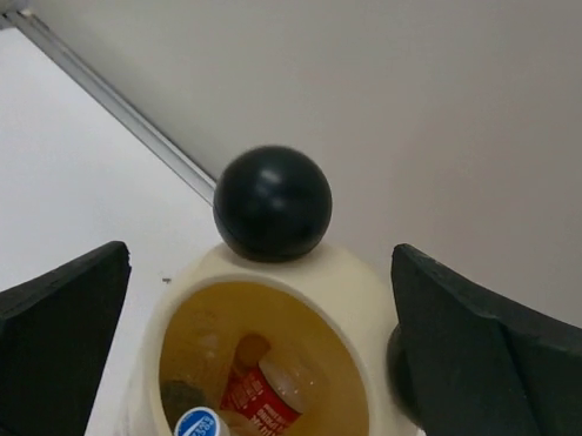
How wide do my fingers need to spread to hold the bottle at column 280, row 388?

Approx. 7.1 centimeters

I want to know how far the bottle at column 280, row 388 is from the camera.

Approx. 41.1 centimeters

